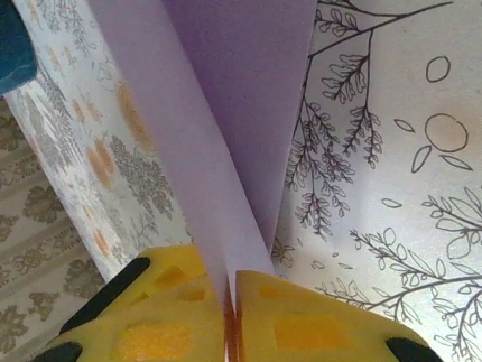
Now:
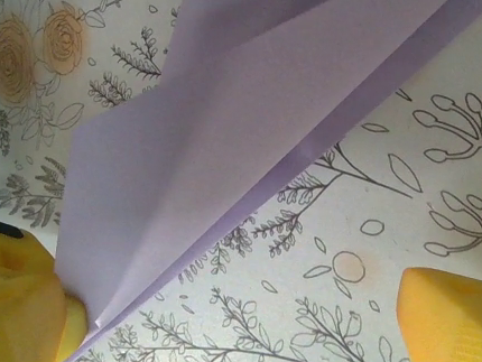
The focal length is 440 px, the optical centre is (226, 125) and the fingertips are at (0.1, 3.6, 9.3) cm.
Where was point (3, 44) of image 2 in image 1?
[127, 108]
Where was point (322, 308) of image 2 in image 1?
[452, 200]
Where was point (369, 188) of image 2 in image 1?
[405, 26]
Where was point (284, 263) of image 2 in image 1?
[387, 169]
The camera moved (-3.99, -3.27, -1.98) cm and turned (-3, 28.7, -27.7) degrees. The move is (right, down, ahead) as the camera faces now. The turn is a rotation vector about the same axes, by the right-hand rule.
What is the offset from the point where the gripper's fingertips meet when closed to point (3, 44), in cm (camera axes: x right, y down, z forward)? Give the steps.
Match in image 1: (127, 108)
Lens distortion: small
Corrected for the turn = (127, 108) rotated by (3, -28.7, 27.7) degrees = (-117, -43)
Disparity in x = -117 − 3 = -120 px
Pixels from centre = -117 − 226 = -343 px
Depth = (focal length × move right − pixels from centre × move ahead) / disparity = (440 × (-3.99) − (-343) × (-1.98)) / (-120) = (-1755.6 − 679.14) / (-120) = -2434.74 / (-120) = 20.3 cm
Right of the camera = (x − centre x) × depth / focal length = (3 − 226) × 20.3 / 440 = -10.3 cm
Down from the camera = (y − centre y) × depth / focal length = (44 − 125) × 20.3 / 440 = -3.7 cm
Offset = (right, down, depth) − fingertips = (-10.3, -3.7, 20.3) − (0.1, 3.6, 9.3) = (-10.4, -7.3, 11.0) cm
Between the fingers? no
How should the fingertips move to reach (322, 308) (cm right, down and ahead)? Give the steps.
Match in image 1: (452, 200)
Lens distortion: small
Corrected for the turn = (452, 200) rotated by (3, -28.7, 27.7) degrees = (173, 208)
Disparity in x = 173 − 322 = -149 px
Pixels from centre = 173 − 226 = -53 px
Depth = (focal length × move right − pixels from centre × move ahead) / disparity = (440 × (-3.99) − (-53) × (-1.98)) / (-149) = (-1755.6 − 104.94) / (-149) = -1860.54 / (-149) = 12.5 cm
Right of the camera = (x − centre x) × depth / focal length = (322 − 226) × 12.5 / 440 = 2.7 cm
Down from the camera = (y − centre y) × depth / focal length = (308 − 125) × 12.5 / 440 = 5.2 cm
Offset = (right, down, depth) − fingertips = (2.7, 5.2, 12.5) − (0.1, 3.6, 9.3) = (2.6, 1.6, 3.2) cm
Between the fingers? no
